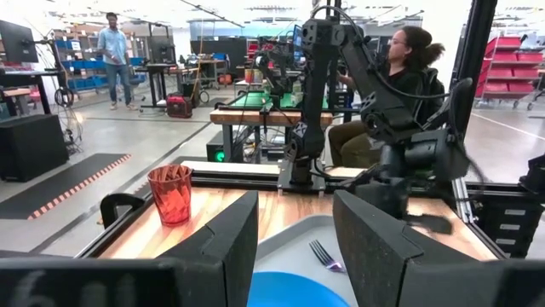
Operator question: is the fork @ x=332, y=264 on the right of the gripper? yep
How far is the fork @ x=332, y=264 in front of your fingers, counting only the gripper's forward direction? about 29.4 cm
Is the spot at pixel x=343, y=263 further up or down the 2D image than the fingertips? down
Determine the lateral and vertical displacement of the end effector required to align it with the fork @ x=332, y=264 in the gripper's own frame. 9.1 cm right and 29.0 cm down
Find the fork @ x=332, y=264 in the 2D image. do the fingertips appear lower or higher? higher
